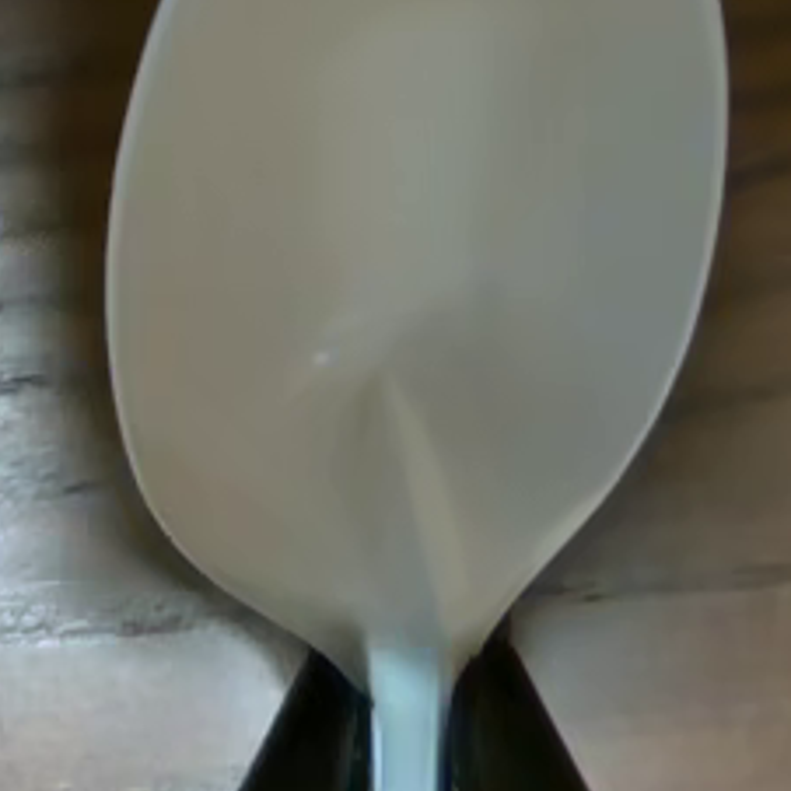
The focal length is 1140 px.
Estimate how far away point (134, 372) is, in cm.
8.1
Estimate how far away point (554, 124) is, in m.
0.074
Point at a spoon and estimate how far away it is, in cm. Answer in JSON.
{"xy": [421, 155], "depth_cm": 7.4}
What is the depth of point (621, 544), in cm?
9.1
